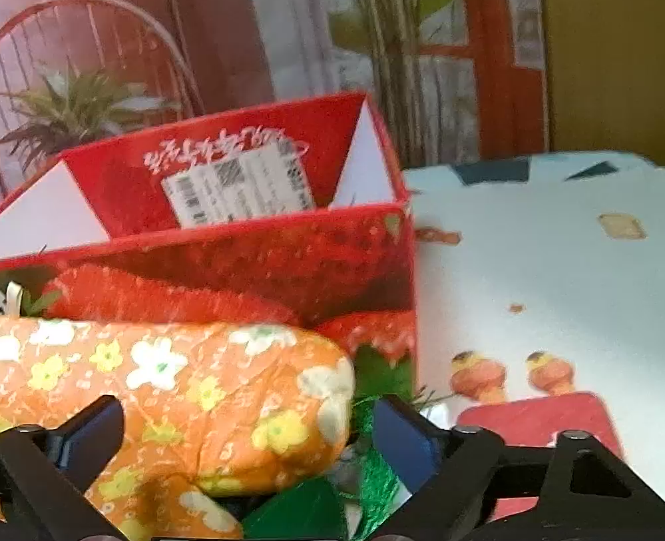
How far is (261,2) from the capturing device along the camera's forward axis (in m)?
0.591

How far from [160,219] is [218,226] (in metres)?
0.264

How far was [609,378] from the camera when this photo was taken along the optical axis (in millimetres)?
273

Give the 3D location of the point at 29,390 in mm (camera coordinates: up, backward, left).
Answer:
(-57, -198, 141)

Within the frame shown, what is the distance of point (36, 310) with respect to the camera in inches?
9.95

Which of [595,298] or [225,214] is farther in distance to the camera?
[225,214]

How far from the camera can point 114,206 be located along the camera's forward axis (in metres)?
0.456

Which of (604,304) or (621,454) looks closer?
(621,454)

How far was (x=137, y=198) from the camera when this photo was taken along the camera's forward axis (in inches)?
17.80

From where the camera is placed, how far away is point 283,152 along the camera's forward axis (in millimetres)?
430

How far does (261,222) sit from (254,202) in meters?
0.236

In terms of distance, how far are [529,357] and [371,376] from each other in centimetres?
11.1

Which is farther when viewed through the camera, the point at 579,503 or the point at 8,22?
the point at 8,22

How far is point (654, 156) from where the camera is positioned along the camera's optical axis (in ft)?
1.889

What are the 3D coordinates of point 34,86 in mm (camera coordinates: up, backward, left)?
(299, -644, 456)

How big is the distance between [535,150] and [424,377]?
50.6 cm

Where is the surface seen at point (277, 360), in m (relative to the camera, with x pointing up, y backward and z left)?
(-0.039, -0.213, 0.024)

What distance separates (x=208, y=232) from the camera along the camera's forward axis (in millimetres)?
226

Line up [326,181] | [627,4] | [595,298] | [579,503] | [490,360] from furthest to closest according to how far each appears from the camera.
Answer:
[627,4] > [326,181] > [595,298] > [490,360] > [579,503]

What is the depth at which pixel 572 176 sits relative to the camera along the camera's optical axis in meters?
0.513

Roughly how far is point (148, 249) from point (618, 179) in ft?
1.618

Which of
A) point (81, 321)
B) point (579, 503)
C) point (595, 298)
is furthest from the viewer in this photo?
point (595, 298)

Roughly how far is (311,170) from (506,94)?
36.8 cm
